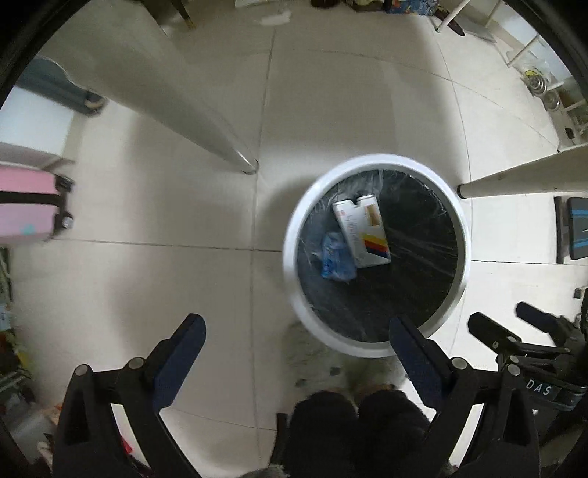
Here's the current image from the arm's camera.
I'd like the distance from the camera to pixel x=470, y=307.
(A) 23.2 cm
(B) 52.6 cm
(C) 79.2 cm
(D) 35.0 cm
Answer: B
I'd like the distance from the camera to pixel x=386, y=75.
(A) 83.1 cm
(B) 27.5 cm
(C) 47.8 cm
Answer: C
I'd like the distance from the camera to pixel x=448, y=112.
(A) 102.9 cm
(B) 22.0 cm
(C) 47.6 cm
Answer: C
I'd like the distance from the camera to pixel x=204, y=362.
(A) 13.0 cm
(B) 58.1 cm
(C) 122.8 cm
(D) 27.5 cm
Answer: B
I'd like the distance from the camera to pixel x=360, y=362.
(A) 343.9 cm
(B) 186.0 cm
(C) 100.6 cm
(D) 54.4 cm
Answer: D
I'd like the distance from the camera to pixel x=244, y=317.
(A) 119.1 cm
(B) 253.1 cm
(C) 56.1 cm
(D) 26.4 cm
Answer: C
